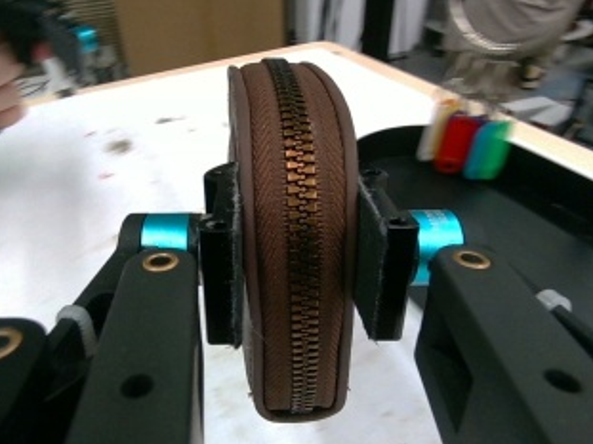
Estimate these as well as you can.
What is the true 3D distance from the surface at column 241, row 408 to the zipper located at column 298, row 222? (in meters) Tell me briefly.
I get 0.139 m.
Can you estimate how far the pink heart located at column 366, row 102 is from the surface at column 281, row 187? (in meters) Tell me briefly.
There isn't a pink heart in this view.
